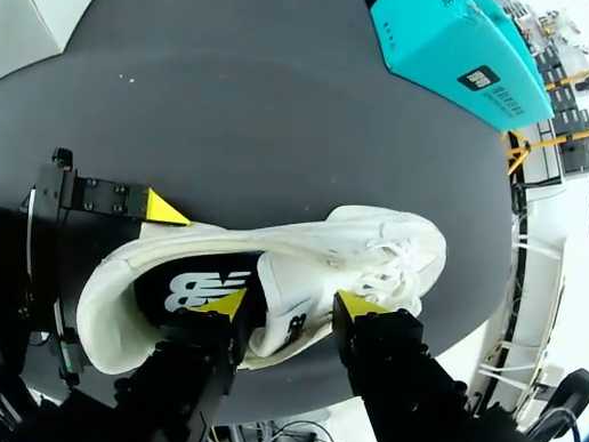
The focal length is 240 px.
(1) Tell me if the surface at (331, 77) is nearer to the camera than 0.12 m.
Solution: No
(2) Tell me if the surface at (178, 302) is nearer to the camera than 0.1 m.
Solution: No
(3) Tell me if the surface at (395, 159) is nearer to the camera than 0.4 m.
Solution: Yes
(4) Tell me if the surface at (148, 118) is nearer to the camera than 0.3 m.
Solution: Yes
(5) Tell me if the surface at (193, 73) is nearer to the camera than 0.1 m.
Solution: No
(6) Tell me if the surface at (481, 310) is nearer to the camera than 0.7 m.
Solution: Yes
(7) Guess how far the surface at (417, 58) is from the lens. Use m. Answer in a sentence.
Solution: Looking through the camera, the surface at (417, 58) is about 0.215 m away.
